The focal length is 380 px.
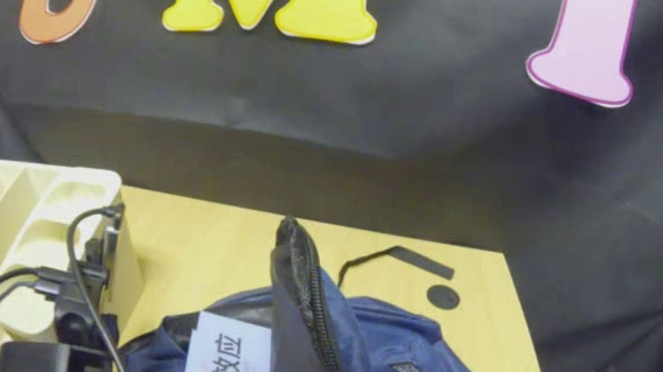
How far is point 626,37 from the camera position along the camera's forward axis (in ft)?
1.260

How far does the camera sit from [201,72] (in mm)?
602

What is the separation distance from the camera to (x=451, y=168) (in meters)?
0.586

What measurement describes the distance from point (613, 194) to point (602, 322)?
329mm

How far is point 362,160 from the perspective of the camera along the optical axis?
613 mm

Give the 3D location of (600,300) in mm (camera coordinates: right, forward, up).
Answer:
(530, 589, -229)

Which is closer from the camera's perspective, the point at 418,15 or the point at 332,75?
the point at 418,15

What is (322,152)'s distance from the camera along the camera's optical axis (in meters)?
0.618

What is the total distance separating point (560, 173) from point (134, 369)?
2.231ft

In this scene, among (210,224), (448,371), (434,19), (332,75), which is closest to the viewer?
(448,371)

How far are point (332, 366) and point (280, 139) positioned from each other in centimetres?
52.9

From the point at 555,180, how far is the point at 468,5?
332 millimetres

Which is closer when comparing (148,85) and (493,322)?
(493,322)

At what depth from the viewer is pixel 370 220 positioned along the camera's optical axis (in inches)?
27.21

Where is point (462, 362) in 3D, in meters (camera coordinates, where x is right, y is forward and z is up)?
(0.166, 0.414, -0.245)

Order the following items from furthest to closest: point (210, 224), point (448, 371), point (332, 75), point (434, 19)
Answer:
point (210, 224), point (332, 75), point (434, 19), point (448, 371)

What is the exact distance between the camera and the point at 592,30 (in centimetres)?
39.8

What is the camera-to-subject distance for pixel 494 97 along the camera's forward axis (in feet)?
1.651

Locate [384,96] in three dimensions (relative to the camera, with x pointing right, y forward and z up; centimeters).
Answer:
(7.6, 55.1, 15.3)

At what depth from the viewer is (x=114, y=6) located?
0.566m

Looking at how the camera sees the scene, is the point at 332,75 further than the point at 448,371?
Yes

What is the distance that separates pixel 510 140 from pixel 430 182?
0.501ft

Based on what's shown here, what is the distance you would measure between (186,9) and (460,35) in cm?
43.5
